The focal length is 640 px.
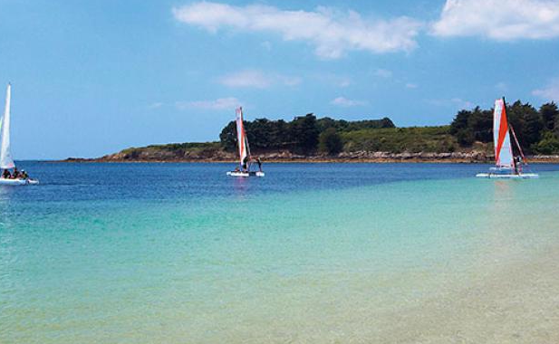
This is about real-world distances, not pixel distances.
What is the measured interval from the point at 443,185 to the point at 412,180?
14.6 m

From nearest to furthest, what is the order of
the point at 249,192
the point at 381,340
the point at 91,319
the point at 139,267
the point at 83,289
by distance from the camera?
1. the point at 381,340
2. the point at 91,319
3. the point at 83,289
4. the point at 139,267
5. the point at 249,192

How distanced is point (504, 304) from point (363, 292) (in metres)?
2.52

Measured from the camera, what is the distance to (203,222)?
1083 inches

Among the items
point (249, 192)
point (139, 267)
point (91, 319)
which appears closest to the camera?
point (91, 319)

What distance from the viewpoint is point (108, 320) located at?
9.86 metres

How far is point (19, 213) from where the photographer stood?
1352 inches

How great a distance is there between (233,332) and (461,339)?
3.04m

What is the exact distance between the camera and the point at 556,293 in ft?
33.6

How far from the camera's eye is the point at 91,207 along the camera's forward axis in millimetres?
38304

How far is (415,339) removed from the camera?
7.94 metres

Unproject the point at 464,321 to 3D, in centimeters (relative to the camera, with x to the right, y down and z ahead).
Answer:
(258, 209, 873)

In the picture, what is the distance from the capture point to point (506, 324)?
842 centimetres

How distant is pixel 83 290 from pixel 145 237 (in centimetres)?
937

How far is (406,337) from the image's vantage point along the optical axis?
26.6 ft

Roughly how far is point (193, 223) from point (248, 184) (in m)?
40.4

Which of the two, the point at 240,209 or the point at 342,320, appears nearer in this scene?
the point at 342,320

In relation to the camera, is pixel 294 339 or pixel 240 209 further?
pixel 240 209

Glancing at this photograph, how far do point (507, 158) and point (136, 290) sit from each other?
58.3 meters

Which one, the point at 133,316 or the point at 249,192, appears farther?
the point at 249,192

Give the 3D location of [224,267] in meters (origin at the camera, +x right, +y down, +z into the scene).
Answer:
(-1.21, 2.19, 14.97)

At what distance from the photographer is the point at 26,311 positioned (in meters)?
10.8

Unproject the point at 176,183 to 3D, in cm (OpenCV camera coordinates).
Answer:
(-1156, 134, 7617)
